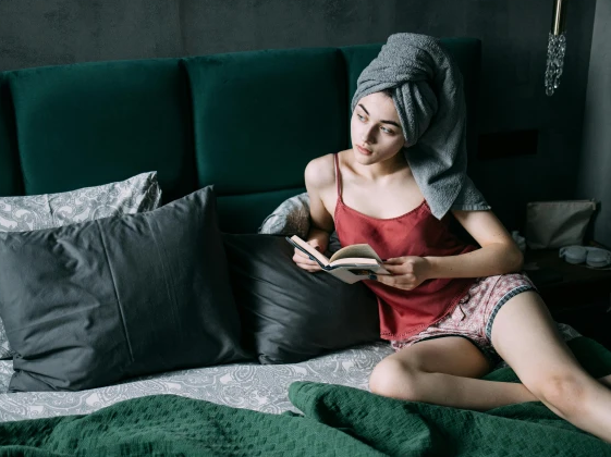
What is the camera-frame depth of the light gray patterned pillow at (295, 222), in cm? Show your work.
Edges: (261, 224), (341, 246)
Real size across the view ≈ 25.4 cm
Apparent size = sqrt((341 - 261)^2 + (246 - 224)^2) = 83 px
Focal length ≈ 730 px
Distance from the camera = focal length * real size / apparent size = 730 * 25.4 / 83 = 223.4 cm
